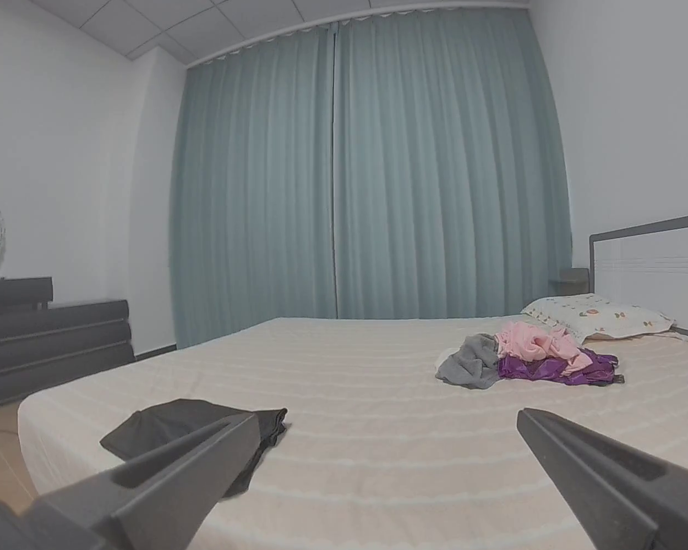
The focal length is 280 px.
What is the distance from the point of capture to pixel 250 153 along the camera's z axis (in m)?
2.25

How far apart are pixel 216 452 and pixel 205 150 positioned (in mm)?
2899

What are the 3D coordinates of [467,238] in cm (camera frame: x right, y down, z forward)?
(81.7, -24.7, 178.4)

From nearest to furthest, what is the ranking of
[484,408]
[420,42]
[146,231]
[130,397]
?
1. [484,408]
2. [130,397]
3. [420,42]
4. [146,231]

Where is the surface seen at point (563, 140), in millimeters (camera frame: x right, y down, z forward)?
(1506, -959, 1528)

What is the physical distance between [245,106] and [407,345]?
2.41 meters

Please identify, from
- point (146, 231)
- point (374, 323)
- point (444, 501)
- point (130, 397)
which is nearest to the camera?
point (444, 501)

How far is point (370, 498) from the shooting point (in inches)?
12.20

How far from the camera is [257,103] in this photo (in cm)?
223.5

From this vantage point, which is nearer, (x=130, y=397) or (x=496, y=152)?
(x=130, y=397)

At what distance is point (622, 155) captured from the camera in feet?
3.07

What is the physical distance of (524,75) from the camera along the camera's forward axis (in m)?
1.60

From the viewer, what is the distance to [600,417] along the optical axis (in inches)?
14.40

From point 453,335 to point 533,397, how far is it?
0.63m

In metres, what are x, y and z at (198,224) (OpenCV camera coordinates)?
(-1.305, -0.448, 2.421)

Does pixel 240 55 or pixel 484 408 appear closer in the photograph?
pixel 484 408

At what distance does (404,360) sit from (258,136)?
7.119 ft

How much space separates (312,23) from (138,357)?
323.9 cm

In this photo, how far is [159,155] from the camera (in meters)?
2.34

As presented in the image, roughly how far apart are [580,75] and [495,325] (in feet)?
5.29

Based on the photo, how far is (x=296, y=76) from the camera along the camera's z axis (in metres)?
2.12

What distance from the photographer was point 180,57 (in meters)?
2.32

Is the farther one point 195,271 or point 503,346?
point 195,271
